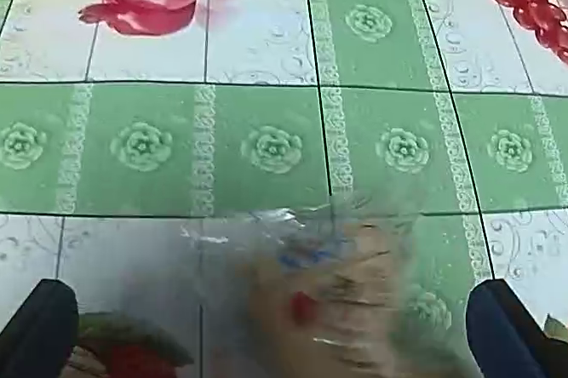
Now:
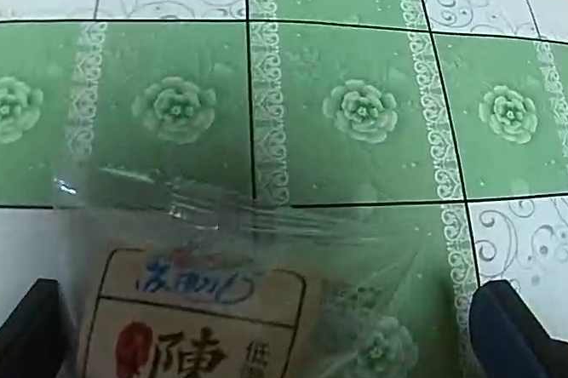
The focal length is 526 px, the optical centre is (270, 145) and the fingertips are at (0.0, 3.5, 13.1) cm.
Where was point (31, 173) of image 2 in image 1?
[168, 194]
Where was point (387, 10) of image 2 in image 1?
[418, 77]
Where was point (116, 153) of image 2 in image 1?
[229, 180]
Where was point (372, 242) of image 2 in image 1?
[414, 242]
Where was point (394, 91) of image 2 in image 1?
[426, 136]
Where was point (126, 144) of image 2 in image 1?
[236, 174]
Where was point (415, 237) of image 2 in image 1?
[444, 238]
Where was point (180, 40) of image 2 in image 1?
[271, 99]
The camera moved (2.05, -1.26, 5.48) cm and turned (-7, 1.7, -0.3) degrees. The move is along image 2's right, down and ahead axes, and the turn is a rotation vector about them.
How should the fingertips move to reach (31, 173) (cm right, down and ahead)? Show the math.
Match in image 1: (168, 194)
Lens distortion: too large to triangulate
Estimated depth ≈ 12.6 cm
Right of the camera ≈ -6.2 cm
Down from the camera ≈ 0.7 cm
From the fingertips = (right, down, depth) - fingertips = (-6.2, 0.7, 12.6) - (0.0, 3.5, 13.1) = (-6.2, -2.8, -0.5) cm
Would the fingertips close on that exact spot? no
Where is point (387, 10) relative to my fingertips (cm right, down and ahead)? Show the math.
Match in image 1: (418, 77)
Lens distortion: too large to triangulate
Estimated depth ≈ 16.4 cm
Right of the camera ≈ 3.8 cm
Down from the camera ≈ -4.4 cm
From the fingertips = (right, down, depth) - fingertips = (3.8, -4.4, 16.4) - (0.0, 3.5, 13.1) = (3.8, -7.9, 3.3) cm
Would the fingertips close on that exact spot? no
